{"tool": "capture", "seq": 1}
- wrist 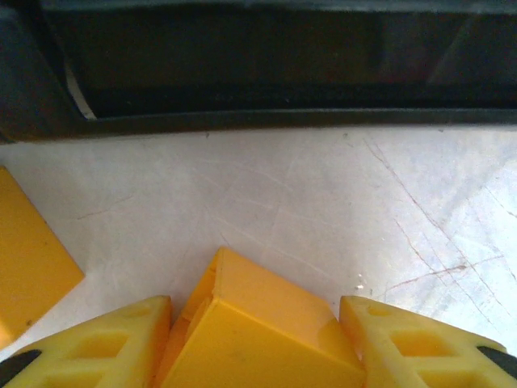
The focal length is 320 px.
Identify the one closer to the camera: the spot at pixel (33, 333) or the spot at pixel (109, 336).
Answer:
the spot at pixel (109, 336)
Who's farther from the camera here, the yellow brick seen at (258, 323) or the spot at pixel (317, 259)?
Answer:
the spot at pixel (317, 259)
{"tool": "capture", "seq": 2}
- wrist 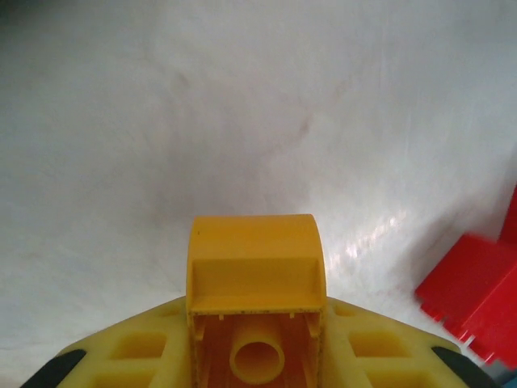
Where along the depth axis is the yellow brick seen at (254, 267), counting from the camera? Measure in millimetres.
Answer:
~72 millimeters
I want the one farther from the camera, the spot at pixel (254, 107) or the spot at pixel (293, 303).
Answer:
the spot at pixel (254, 107)
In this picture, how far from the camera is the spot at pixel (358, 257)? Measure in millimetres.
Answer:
~147 millimeters
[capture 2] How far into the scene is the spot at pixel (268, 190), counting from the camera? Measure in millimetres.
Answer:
~139 millimeters
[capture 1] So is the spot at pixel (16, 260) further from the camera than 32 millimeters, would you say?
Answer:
yes
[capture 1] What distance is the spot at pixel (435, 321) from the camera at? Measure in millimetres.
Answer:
~73 millimeters
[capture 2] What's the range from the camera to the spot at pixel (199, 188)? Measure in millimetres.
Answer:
~136 millimeters
